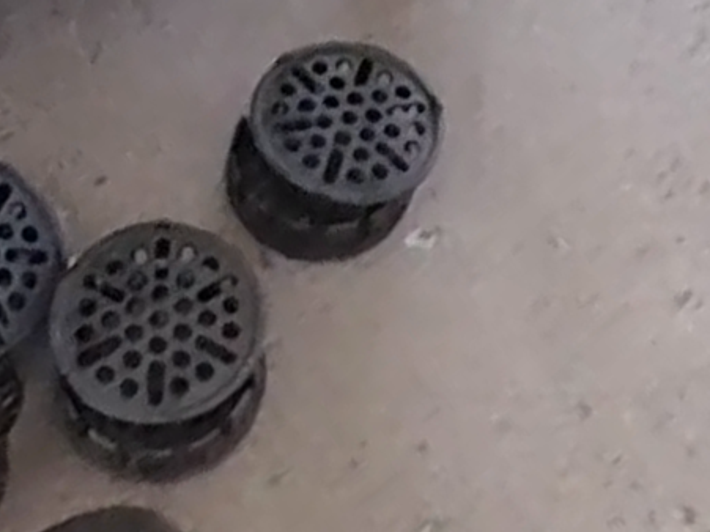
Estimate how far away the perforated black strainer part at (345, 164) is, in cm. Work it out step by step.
Edge pixels: (332, 41), (332, 260)
Physical size ~ 15.9 cm
Size in pixels = 260 - 41 = 219 px
Focal length ~ 1170 px
Depth = focal length * physical size / size in pixels = 1170 * 15.9 / 219 = 84.9 cm
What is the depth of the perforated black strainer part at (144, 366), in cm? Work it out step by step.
Edge pixels: (156, 220), (156, 481)
Physical size ~ 17.1 cm
Size in pixels = 481 - 220 = 261 px
Depth = focal length * physical size / size in pixels = 1170 * 17.1 / 261 = 76.7 cm
